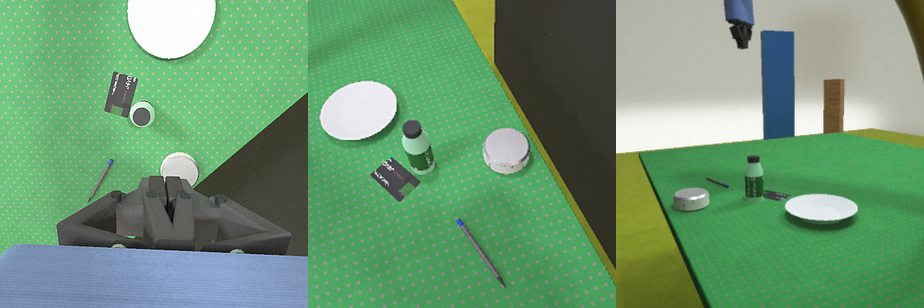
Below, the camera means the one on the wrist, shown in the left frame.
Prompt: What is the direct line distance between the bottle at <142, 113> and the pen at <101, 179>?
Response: Around 22.3 cm

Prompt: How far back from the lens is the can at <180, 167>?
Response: Around 47.4 cm

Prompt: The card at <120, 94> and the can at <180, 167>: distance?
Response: Around 20.4 cm

